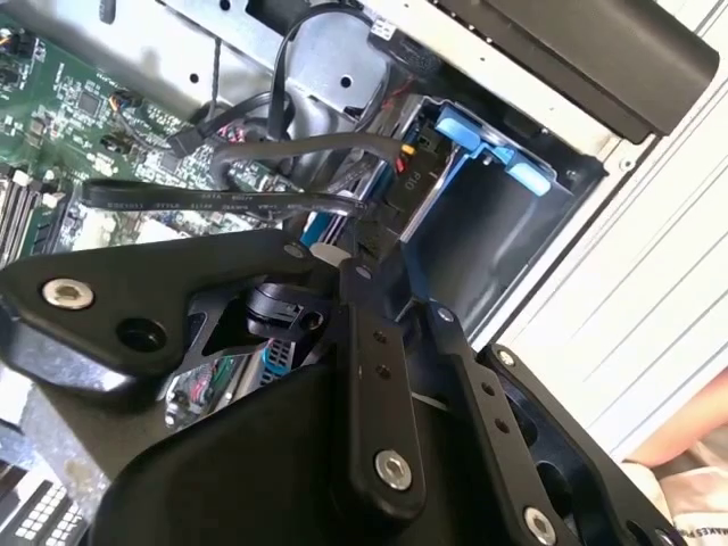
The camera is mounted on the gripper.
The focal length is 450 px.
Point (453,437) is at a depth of 0.083 m.
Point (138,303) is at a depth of 0.073 m.
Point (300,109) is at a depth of 0.294 m.
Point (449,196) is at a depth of 0.303 m.
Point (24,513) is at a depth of 0.314 m.
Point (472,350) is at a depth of 0.112 m.
